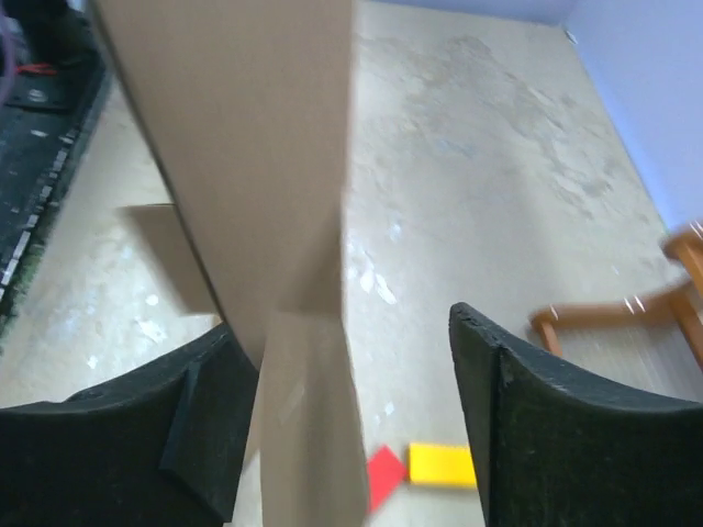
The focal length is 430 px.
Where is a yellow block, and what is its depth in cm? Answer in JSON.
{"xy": [437, 466], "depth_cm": 34.3}
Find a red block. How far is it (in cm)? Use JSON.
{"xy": [387, 471], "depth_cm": 33.7}
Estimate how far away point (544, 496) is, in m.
0.08
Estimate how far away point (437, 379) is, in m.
0.40
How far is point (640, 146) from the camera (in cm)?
61.1
